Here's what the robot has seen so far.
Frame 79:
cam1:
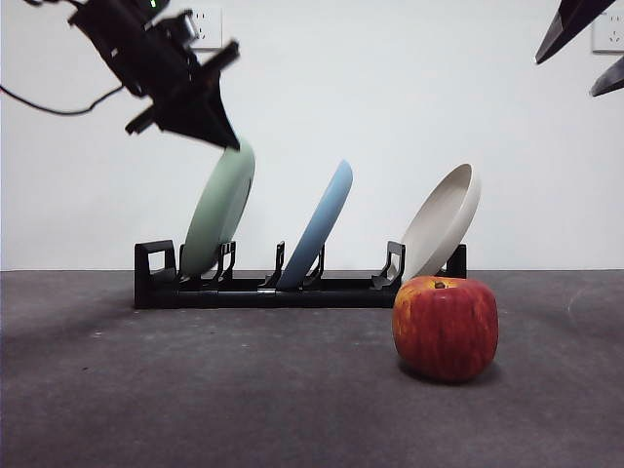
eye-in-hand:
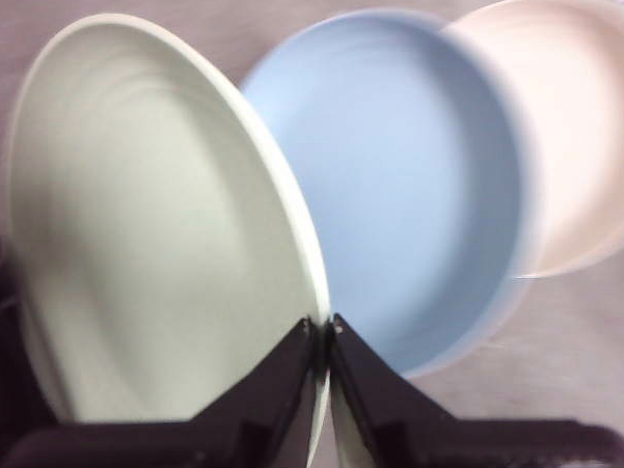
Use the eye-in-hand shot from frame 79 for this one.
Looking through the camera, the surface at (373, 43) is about 0.25m away.
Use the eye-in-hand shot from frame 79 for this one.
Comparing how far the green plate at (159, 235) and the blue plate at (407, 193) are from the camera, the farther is the blue plate.
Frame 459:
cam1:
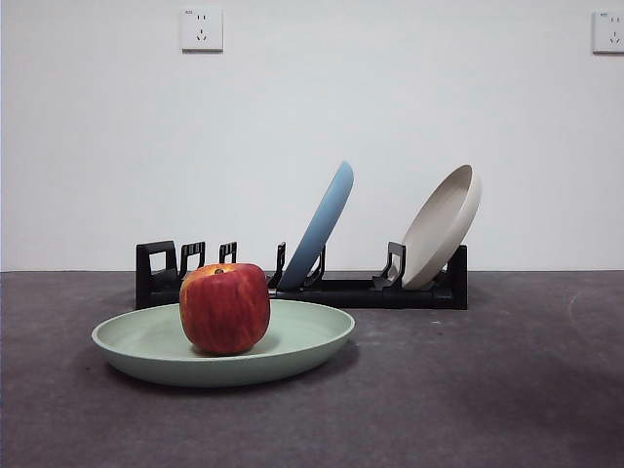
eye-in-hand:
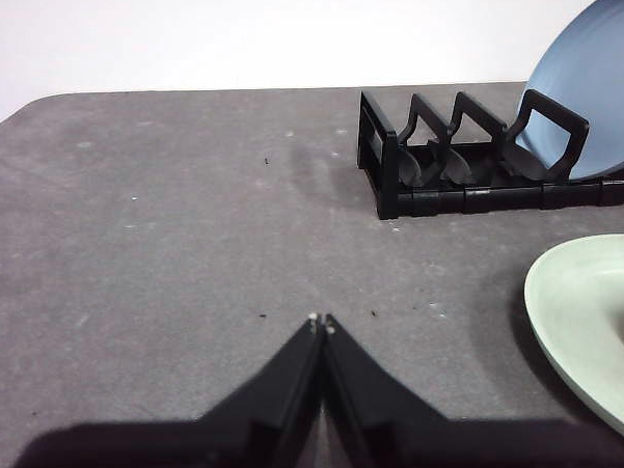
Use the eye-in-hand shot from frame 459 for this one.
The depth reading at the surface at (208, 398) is 0.26m.
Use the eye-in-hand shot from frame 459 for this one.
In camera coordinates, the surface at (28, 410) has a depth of 0.25m.
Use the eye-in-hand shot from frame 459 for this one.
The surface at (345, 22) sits 0.71m from the camera.
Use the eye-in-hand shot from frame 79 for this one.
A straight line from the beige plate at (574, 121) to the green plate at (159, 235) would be 0.31m long.
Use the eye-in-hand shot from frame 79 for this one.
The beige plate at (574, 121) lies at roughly 0.34m from the camera.
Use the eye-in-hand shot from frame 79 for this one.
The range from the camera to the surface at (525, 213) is 0.21m.
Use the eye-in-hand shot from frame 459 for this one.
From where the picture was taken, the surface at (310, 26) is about 0.71m away.
